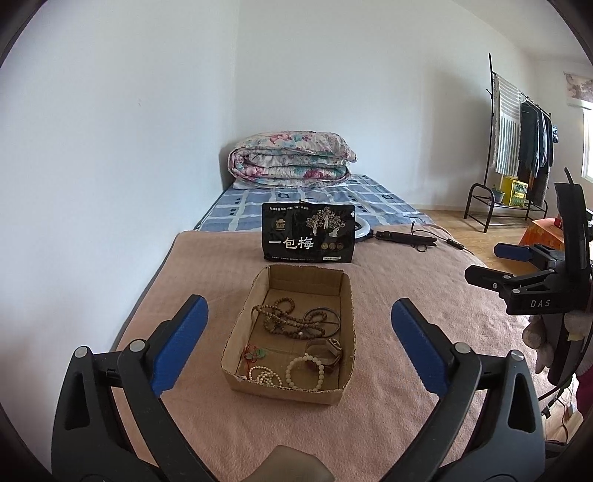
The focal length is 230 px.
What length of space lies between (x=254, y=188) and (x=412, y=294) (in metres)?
1.041

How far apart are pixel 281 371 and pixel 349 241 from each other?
0.366m

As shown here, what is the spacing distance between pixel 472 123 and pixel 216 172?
2376mm

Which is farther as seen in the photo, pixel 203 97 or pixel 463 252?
pixel 203 97

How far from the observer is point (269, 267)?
0.464 m

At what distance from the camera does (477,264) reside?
21.98 inches

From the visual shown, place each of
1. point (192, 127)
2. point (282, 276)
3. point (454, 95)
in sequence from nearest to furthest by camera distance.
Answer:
point (282, 276), point (192, 127), point (454, 95)

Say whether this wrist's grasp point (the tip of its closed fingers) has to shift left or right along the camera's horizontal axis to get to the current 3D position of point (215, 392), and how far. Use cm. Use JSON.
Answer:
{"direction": "left", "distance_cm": 12.0}

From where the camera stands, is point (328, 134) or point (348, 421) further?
point (328, 134)

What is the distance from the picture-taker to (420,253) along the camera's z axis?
2.060ft

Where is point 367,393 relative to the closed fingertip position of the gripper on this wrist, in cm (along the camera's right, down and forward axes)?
(10.4, 19.9, 13.3)

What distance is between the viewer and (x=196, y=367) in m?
0.295

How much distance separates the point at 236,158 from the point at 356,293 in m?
1.003

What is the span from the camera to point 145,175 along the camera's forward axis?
47.0cm

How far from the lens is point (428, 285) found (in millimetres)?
484

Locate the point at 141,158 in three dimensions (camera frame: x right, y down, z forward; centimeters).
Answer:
(-38.3, -18.6, 44.4)

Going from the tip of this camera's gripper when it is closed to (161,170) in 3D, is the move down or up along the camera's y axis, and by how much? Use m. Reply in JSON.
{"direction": "up", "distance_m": 0.216}

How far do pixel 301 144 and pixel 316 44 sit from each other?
0.981m

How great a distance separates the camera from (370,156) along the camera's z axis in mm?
1746

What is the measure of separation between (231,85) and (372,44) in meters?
1.189

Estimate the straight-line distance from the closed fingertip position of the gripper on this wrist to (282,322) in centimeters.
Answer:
29.3

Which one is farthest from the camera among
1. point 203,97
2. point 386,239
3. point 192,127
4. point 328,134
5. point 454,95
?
point 454,95

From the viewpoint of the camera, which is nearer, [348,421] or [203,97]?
[348,421]

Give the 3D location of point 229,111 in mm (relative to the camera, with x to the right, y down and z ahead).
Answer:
(-450, -811, 1319)

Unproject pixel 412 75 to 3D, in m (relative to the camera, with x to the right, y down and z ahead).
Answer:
(0.991, -1.358, 1.429)

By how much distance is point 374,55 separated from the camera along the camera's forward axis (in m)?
1.357

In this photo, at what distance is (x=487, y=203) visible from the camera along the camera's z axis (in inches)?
58.69
